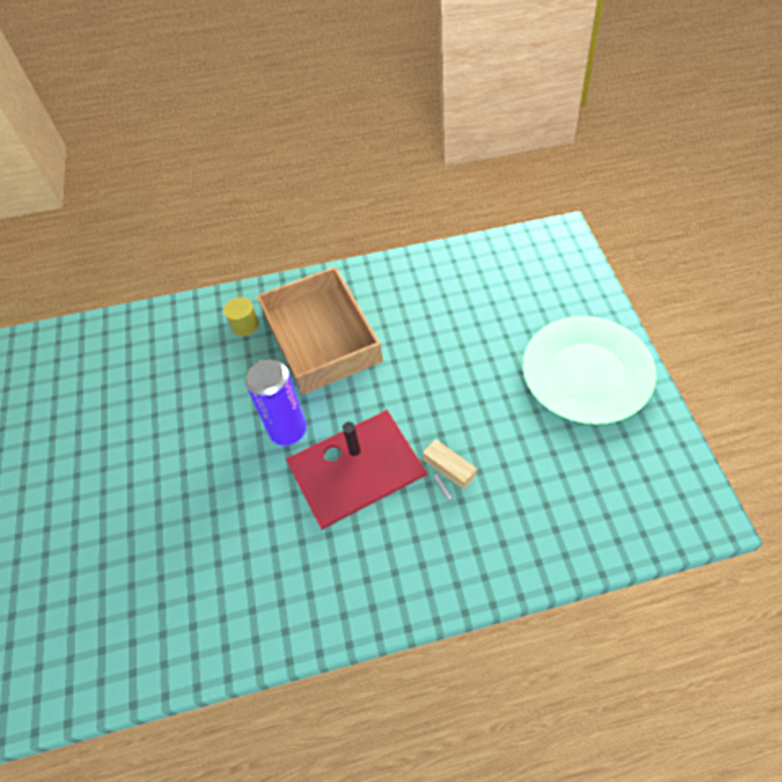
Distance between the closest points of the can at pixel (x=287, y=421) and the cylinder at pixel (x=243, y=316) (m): 0.161 meters
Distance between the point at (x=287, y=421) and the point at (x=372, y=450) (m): 0.118 meters
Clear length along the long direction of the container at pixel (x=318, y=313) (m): 0.163 meters
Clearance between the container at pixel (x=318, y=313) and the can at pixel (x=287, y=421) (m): 0.033 meters
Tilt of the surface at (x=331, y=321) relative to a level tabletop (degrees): 0 degrees
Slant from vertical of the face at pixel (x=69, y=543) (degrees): 90 degrees
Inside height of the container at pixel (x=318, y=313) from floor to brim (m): 0.039 meters
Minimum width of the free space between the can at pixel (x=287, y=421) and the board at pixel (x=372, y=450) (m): 0.017 meters
